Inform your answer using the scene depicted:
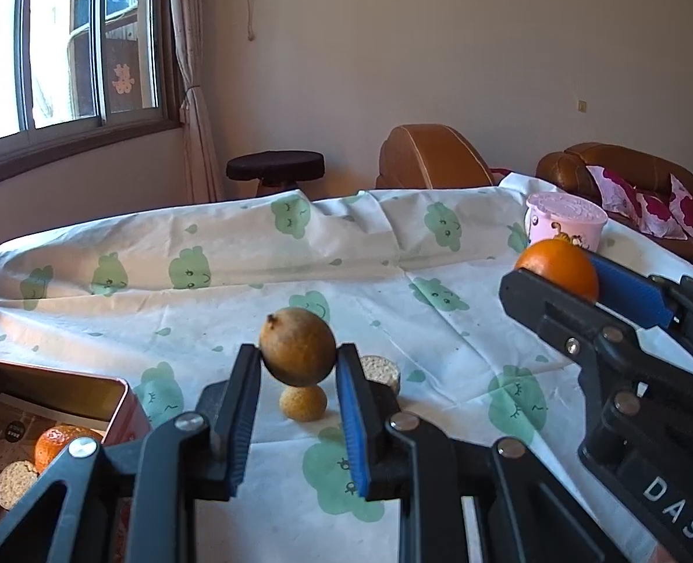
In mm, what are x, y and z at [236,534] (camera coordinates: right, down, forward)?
(-47, 121, 131)

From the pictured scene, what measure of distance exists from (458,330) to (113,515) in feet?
0.871

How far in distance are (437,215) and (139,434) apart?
14.48 inches

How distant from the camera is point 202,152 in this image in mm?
2036

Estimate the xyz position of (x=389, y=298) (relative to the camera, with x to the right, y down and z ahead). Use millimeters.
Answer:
(39, 15, 324)

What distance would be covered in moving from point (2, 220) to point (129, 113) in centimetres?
105.3

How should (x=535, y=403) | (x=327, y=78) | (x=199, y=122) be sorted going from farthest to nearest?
(x=327, y=78), (x=199, y=122), (x=535, y=403)

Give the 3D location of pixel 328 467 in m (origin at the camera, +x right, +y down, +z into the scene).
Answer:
(-0.007, 0.100, 0.173)

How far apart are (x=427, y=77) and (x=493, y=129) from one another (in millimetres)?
597

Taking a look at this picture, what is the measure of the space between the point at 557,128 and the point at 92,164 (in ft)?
9.841

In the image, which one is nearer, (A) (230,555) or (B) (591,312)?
(B) (591,312)

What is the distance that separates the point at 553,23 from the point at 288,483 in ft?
10.092

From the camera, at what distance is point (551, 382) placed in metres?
0.220

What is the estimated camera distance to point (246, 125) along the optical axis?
226.0cm

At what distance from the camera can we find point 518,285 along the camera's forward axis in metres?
0.112

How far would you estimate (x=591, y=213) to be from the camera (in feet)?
1.065

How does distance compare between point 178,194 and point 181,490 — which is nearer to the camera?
point 181,490

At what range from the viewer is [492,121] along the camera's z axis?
86.90 inches

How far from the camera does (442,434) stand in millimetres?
77

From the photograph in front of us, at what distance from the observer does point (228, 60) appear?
2036mm

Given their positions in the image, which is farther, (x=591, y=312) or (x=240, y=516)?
(x=240, y=516)

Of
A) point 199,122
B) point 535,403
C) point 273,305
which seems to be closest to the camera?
point 535,403

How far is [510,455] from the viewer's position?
6.8cm
